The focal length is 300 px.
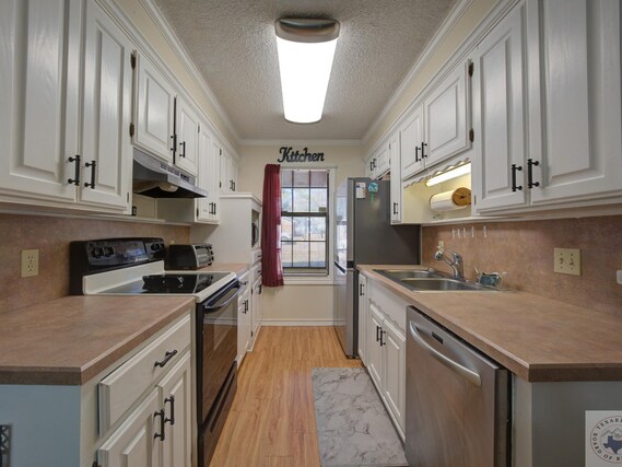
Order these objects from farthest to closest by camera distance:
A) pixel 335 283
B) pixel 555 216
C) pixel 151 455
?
pixel 335 283
pixel 555 216
pixel 151 455

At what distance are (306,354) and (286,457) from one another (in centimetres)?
141

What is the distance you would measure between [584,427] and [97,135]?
6.24ft

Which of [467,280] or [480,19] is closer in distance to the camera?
[480,19]

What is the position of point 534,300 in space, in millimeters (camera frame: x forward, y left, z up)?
(1448, -1054, -317)

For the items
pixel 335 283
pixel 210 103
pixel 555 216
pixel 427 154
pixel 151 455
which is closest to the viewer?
pixel 151 455

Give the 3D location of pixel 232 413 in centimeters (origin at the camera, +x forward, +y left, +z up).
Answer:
(204, 55, -126)

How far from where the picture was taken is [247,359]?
2902 mm

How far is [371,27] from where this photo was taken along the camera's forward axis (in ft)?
6.29

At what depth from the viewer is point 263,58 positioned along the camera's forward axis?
224cm

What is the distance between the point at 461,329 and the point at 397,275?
58.6 inches

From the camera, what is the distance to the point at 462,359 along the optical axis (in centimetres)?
103

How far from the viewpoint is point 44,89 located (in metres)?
0.94

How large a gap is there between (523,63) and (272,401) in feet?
8.06

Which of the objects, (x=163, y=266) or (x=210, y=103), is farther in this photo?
(x=210, y=103)

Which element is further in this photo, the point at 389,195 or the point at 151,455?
the point at 389,195

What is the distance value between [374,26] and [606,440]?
2187 mm

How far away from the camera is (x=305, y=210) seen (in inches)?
171

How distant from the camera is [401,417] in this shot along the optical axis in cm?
171

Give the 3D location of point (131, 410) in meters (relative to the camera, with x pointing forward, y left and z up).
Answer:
(0.88, 0.55, -0.54)

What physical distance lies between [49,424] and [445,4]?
98.0 inches

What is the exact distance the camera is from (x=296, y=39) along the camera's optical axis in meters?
1.90

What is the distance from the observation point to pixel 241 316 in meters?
2.57
